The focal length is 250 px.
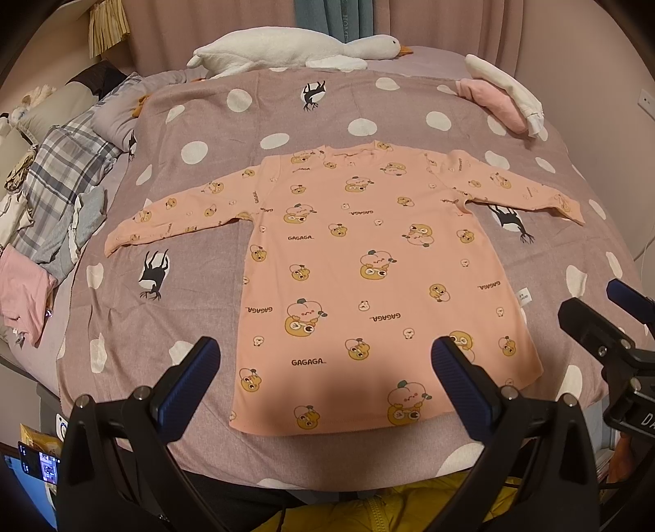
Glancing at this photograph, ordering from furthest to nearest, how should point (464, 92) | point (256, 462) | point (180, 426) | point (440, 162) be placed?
1. point (464, 92)
2. point (440, 162)
3. point (256, 462)
4. point (180, 426)

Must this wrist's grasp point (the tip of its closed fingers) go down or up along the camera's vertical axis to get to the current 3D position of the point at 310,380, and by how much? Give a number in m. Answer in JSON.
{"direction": "down", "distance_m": 0.079}

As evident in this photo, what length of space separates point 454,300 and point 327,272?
0.16 m

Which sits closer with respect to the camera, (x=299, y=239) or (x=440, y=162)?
(x=299, y=239)

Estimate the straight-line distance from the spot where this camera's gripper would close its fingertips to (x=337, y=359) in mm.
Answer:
130

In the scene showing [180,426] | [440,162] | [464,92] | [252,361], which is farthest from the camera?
[464,92]

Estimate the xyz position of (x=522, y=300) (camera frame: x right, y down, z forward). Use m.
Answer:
(0.257, 0.044, 0.259)

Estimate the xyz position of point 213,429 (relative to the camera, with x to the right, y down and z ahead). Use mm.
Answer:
(-121, 170, 203)

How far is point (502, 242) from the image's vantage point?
12.36 inches

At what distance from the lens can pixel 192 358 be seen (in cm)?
8.6

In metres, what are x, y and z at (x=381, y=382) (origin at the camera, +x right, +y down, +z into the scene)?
(0.052, 0.115, 0.228)

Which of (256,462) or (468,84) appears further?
(468,84)

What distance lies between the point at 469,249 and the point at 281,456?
33.6cm

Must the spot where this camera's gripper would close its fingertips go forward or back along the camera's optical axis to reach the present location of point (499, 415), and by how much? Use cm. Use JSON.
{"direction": "back", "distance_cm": 7.6}

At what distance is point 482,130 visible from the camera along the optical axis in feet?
1.58

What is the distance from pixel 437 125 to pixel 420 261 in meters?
0.41

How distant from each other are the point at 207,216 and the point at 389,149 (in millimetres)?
357

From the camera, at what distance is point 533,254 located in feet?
0.97

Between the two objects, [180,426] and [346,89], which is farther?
[346,89]

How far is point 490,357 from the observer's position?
228mm

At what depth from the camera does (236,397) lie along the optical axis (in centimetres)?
22.4

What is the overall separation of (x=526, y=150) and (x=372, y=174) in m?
0.48

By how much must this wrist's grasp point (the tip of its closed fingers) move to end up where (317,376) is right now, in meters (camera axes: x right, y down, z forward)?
(-0.011, 0.074, 0.106)

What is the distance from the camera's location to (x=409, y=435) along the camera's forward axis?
19.5 centimetres

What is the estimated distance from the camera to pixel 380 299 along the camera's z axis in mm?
281

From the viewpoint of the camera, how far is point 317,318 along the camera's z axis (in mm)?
272

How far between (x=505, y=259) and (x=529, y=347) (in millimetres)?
132
